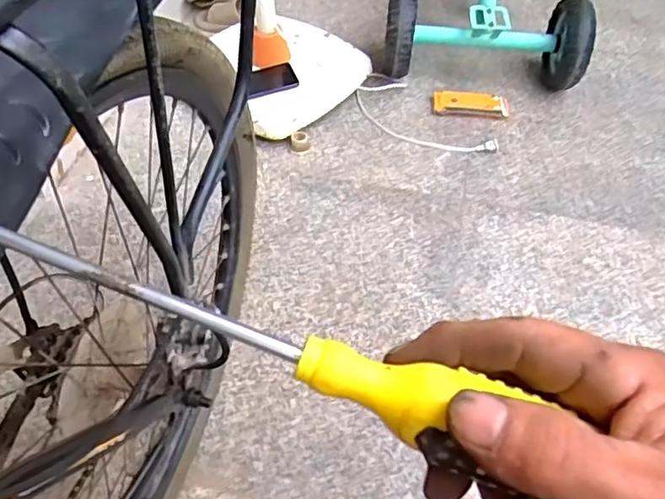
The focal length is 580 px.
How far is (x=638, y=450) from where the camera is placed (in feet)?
0.521

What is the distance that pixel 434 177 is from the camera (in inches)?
45.28

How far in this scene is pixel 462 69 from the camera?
136.8 cm

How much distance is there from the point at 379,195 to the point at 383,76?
341 mm

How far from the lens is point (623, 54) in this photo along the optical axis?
4.440ft

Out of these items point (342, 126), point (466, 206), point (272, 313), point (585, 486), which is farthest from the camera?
point (342, 126)

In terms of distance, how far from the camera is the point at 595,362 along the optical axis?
179 mm

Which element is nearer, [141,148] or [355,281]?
[355,281]

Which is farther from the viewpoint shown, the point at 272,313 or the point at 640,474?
the point at 272,313

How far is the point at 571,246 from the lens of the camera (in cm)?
104.7

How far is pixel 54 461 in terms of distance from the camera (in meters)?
0.345

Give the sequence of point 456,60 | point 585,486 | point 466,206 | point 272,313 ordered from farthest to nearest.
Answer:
point 456,60
point 466,206
point 272,313
point 585,486

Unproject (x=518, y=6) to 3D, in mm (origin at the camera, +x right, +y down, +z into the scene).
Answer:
(495, -647, 1554)

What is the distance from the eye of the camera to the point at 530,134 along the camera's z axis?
1222 mm

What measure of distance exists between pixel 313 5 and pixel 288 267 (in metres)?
0.840

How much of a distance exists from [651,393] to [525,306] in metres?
0.823

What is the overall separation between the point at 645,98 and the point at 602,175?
279 millimetres

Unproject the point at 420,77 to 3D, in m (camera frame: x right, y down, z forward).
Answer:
(0.205, -0.399, 1.351)

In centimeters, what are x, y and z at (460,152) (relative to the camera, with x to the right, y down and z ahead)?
(26.0, -19.6, 118.7)

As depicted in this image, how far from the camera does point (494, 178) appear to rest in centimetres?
115.1

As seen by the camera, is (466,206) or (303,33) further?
(303,33)

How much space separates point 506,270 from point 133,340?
25.99 inches

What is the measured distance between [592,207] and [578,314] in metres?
0.254
